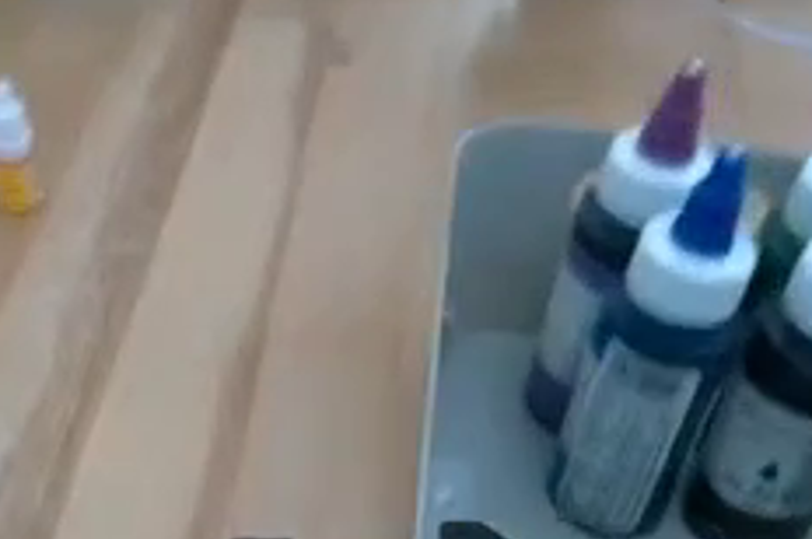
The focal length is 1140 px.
[request] Could a parallel gripper set to 0.02 m close around the blue-tipped bottle at [663, 337]? Yes or no?
[reply] No
[request] What's the camera depth reading for the blue-tipped bottle at [663, 337], in meters?
[reply] 0.276
